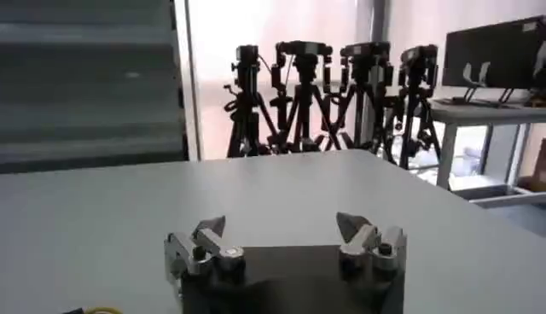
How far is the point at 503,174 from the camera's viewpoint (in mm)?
2235

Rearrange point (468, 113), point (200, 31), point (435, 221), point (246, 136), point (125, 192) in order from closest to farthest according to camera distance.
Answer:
1. point (435, 221)
2. point (125, 192)
3. point (246, 136)
4. point (468, 113)
5. point (200, 31)

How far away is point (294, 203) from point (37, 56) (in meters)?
1.351

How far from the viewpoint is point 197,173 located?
1.603 feet

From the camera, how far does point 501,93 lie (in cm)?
167.2

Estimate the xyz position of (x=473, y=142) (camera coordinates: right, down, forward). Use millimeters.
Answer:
(1619, -160, 2295)

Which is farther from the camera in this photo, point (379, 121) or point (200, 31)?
point (200, 31)

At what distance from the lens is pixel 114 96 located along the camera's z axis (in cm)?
123.8

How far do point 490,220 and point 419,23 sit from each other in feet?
5.732

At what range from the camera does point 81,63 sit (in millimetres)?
1179

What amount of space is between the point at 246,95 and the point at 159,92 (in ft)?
1.403

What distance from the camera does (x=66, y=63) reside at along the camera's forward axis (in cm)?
116.8

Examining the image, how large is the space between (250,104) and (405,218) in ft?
2.690

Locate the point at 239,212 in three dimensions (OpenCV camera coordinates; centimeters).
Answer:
(-4.6, 6.1, 35.2)

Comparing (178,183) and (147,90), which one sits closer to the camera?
(178,183)

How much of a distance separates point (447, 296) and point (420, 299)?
2.2 cm

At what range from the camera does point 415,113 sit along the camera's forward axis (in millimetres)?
1309

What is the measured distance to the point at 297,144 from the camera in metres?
1.249

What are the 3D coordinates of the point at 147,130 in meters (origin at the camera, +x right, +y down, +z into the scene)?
(-0.536, -0.134, 1.168)

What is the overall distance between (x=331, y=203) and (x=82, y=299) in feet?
0.901

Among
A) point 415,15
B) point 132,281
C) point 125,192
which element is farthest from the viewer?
point 415,15

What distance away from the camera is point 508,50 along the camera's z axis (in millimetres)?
1400

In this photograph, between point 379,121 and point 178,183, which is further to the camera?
point 379,121
